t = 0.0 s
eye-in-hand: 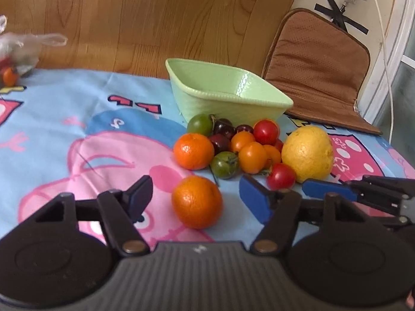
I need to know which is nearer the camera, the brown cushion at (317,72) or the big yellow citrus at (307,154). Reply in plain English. The closer one is the big yellow citrus.
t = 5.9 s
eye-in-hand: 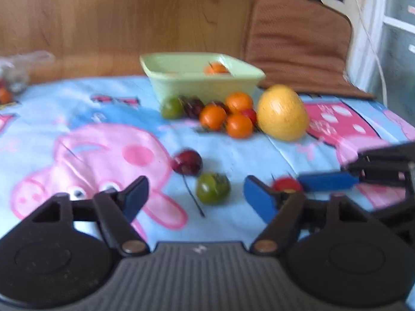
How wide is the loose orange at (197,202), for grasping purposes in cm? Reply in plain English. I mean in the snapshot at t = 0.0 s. My estimate is 4.0 centimeters.
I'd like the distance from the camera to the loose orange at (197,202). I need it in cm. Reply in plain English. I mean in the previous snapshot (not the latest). 14.8 centimeters, roughly.
